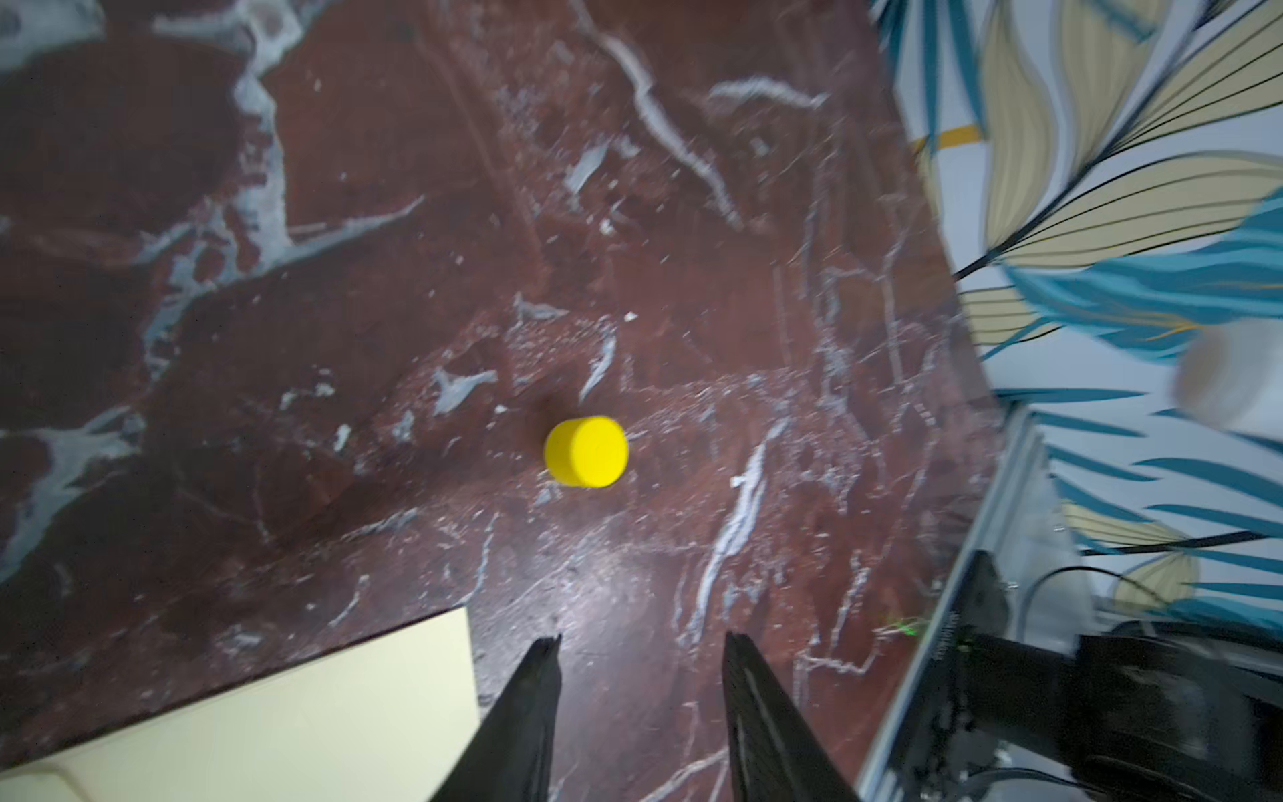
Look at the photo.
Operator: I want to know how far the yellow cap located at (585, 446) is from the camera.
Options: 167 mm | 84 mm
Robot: 167 mm
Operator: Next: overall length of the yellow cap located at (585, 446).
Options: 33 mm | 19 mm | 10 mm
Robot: 33 mm
